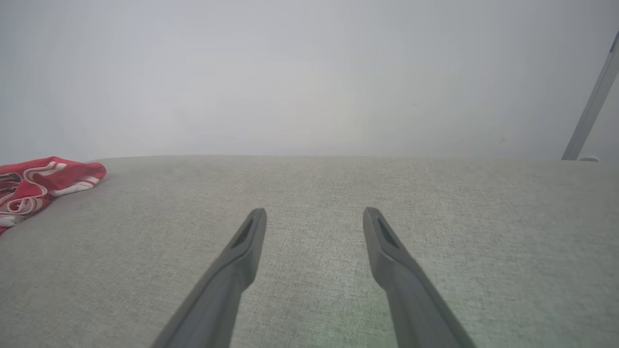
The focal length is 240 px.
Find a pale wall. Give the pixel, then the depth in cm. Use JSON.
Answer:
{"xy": [309, 73], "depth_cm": 46.2}

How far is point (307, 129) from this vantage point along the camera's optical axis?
527 millimetres

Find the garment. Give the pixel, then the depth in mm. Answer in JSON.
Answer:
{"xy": [43, 176], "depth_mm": 305}

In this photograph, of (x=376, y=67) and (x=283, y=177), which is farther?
(x=376, y=67)

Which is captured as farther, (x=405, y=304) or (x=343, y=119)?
(x=343, y=119)

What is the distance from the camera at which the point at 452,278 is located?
0.516 feet

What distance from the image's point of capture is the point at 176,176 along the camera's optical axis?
0.34 m

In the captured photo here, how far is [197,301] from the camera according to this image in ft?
0.20

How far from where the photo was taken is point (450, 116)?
444mm

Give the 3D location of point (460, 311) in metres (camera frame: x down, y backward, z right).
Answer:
(0.083, -0.139, 0.091)

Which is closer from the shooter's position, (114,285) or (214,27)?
(114,285)

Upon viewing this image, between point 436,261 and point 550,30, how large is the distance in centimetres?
42.5

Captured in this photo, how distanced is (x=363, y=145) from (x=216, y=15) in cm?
38.2

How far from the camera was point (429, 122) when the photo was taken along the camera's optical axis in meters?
0.46

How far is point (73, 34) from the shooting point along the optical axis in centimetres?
53.2

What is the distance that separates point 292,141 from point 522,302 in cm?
46.8

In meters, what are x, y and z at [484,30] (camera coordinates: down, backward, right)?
(-0.224, -0.361, 0.277)

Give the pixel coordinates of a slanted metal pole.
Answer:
(593,104)

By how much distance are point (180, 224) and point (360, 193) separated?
0.18 metres

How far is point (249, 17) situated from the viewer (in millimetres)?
433
